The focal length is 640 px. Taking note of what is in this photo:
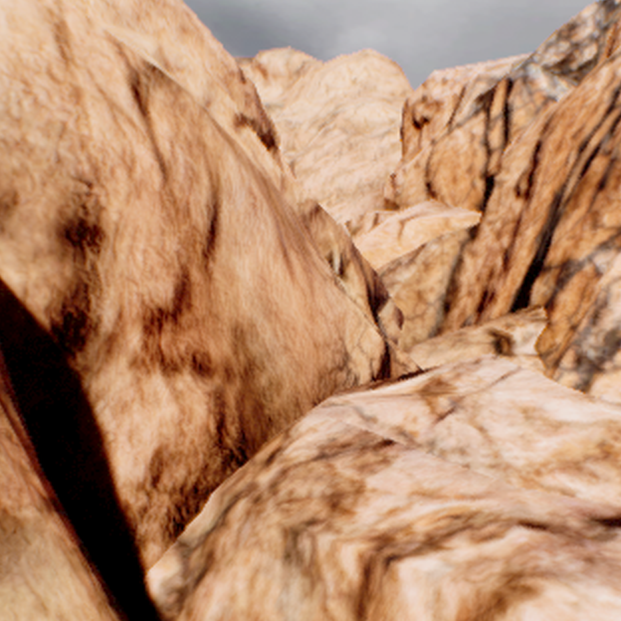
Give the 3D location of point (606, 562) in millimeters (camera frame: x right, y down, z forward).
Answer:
(1497, 1268, 2969)

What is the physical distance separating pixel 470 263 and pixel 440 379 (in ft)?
53.5

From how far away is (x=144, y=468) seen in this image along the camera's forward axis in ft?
17.7

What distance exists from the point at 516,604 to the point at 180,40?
28.2 feet

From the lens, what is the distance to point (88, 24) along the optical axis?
6467 millimetres

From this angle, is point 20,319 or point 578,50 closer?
point 20,319

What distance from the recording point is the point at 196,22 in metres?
10.1

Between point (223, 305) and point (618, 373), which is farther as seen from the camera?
point (618, 373)

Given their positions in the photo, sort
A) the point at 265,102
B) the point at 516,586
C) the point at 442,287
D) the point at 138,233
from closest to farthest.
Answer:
the point at 516,586 < the point at 138,233 < the point at 442,287 < the point at 265,102

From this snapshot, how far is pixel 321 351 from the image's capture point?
7.97 meters

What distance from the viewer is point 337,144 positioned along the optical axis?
42.6 metres

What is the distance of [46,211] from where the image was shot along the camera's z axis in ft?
17.3

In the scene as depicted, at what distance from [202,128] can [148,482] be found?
3.79 meters

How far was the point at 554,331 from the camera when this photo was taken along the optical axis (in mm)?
14075

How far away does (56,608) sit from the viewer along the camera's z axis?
136 inches

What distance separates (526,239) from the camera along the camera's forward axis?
18.8 m

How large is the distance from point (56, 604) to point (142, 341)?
246cm

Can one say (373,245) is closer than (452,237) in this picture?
No

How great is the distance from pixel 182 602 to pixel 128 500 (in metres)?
0.98

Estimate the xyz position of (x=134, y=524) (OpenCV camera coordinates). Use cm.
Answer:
(-151, 186, 534)

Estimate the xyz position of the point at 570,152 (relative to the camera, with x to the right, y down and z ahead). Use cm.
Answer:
(728, -426, 1842)

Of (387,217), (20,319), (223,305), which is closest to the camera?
(20,319)

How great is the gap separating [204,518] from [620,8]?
102 ft
